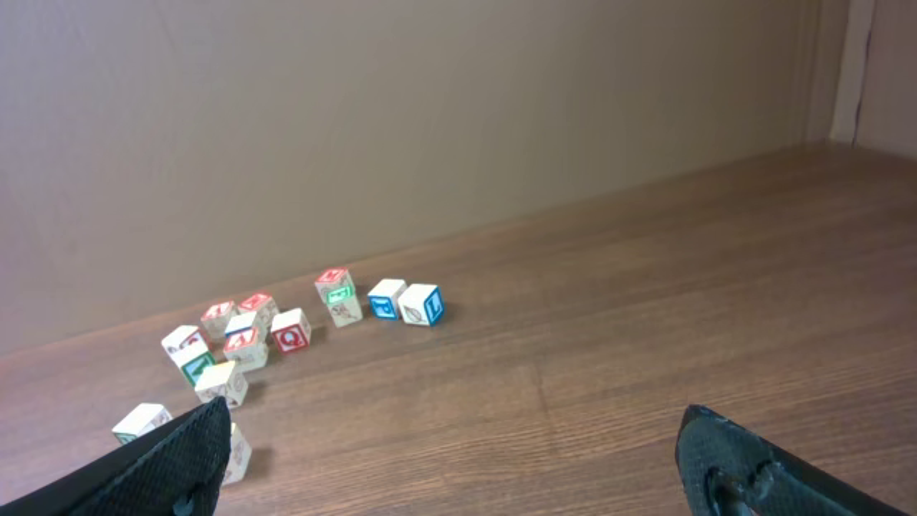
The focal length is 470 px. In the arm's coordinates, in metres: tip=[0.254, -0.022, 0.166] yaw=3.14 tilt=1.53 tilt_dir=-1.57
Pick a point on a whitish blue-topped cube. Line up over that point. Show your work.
Whitish blue-topped cube: at (383, 295)
Spot straight below the gripper: below the image
Gap right in the image ≈ -0.113 m
Gap up in the image ≈ 0.335 m
Image right, in the arm's axes = (cos(yaw), sin(yaw)) = (cos(3.14), sin(3.14)) = (-1.000, 0.002)
Image up, in the arm's axes = (-sin(yaw), cos(yaw)) = (-0.002, -1.000)
Move = gap right * image right + gap up * image up = -0.113 * (-1.000, 0.002) + 0.335 * (-0.002, -1.000) = (0.112, -0.335) m
Goal = tip + move = (0.254, -0.022) + (0.112, -0.335) = (0.366, -0.357) m
Length of the move = sqrt(0.112^2 + (-0.335)^2) = 0.353 m
Lined up before moving (within 0.02 m)? 0.353 >= 0.02, so no
